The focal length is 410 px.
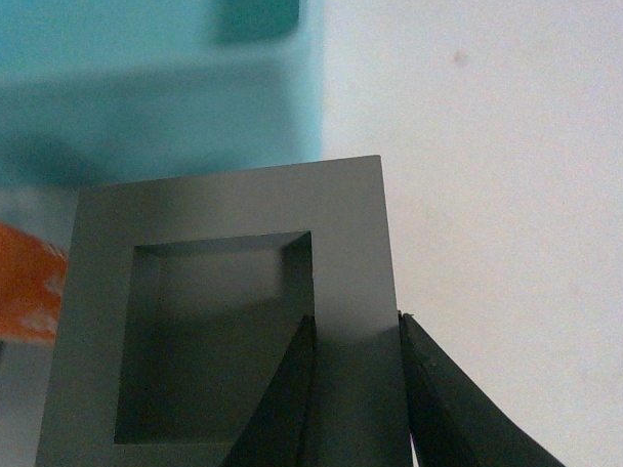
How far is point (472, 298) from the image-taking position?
204mm

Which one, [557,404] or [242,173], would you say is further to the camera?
[557,404]

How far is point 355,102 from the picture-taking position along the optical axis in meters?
0.254

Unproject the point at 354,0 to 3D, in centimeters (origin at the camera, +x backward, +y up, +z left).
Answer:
(-28.4, 16.3, -3.0)

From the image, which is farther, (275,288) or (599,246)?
(599,246)

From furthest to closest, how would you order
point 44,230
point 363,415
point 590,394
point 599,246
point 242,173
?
1. point 44,230
2. point 599,246
3. point 590,394
4. point 242,173
5. point 363,415

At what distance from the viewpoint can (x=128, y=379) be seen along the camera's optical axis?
0.099 m

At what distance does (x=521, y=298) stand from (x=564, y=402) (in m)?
0.049

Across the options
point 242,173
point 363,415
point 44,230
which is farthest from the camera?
point 44,230

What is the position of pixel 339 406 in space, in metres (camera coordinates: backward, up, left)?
(-0.088, -0.037, -0.006)

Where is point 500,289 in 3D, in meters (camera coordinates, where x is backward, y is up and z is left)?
(-0.204, -0.028, -0.094)

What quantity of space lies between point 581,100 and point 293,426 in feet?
0.831

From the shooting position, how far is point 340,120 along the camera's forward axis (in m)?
0.250

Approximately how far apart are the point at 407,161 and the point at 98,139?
0.163 meters

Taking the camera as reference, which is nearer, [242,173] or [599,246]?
[242,173]

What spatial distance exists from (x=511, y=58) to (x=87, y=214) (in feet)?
0.825

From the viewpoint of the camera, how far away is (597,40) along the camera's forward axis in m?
0.245

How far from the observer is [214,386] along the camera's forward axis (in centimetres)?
10.4

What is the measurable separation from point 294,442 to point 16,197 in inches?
10.99

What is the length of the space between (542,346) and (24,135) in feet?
0.870

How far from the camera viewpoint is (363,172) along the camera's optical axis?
0.105m

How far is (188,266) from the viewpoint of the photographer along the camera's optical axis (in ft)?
0.377

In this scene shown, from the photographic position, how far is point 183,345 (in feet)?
0.356
